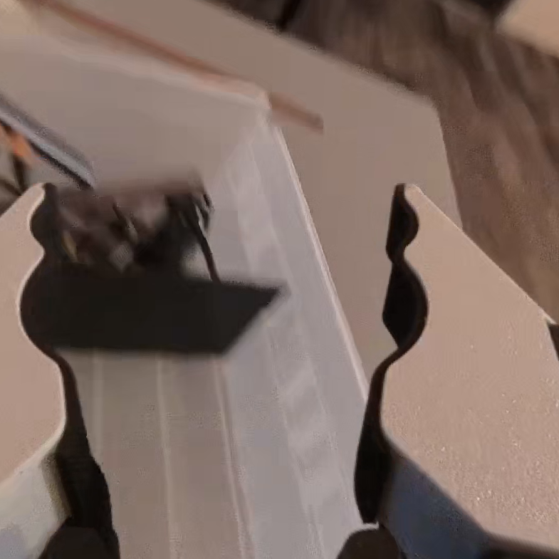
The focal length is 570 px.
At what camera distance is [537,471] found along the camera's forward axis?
7.3 cm

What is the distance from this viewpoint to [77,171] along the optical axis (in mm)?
345

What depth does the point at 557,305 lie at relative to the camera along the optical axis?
1.928 meters

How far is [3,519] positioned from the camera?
64 millimetres

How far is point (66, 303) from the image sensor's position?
0.872ft

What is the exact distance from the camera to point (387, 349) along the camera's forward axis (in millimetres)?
415

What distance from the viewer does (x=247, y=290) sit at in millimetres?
292
